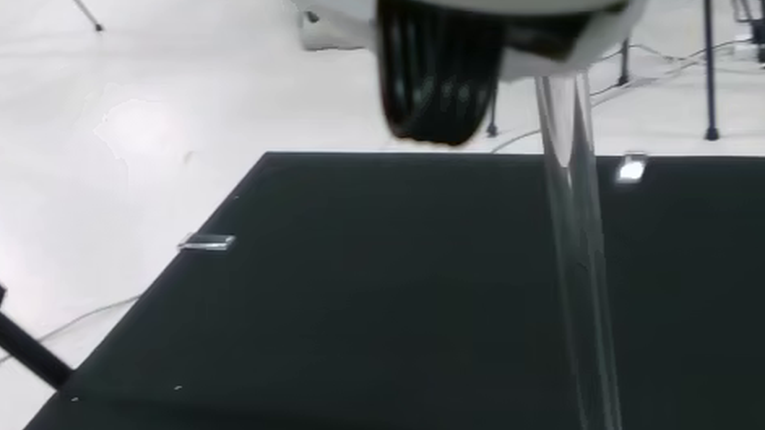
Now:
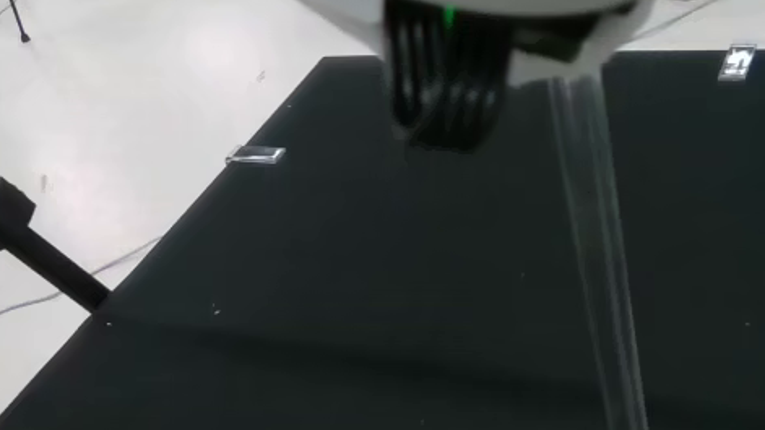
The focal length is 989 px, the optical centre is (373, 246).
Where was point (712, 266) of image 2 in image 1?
[618, 345]
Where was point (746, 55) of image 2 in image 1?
[639, 163]
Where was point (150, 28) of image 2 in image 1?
[75, 108]
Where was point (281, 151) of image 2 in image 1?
[232, 238]
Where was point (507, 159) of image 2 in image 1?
[439, 249]
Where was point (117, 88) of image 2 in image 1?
[42, 167]
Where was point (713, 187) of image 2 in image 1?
[618, 275]
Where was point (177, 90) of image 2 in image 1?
[103, 169]
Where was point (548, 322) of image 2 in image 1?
[479, 394]
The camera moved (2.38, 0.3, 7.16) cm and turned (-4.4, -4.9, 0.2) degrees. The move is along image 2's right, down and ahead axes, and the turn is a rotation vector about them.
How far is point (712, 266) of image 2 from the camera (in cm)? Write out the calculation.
Match in image 1: (618, 345)
Lens distortion: small
With the camera's turn undone = (618, 345) rotated by (4.4, 4.9, -0.2) degrees = (709, 269)
Shift in x = 709 - 712 = -3 px, too small to triangulate
Depth ≈ 54.4 cm
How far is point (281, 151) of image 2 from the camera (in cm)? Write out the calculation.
Match in image 1: (232, 238)
Lens distortion: small
With the camera's turn undone = (232, 238) rotated by (4.4, 4.9, -0.2) degrees = (317, 163)
Shift in x = 317 - 281 = 36 px
Pixels from centre = 317 - 373 = -56 px
Depth = (focal length * move right - pixels from centre * move ahead) / shift = (989 * 2.38 - (-56) * 7.16) / 36 = (2353.82 - (-400.96)) / 36 = 2754.78 / 36 = 76.5 cm
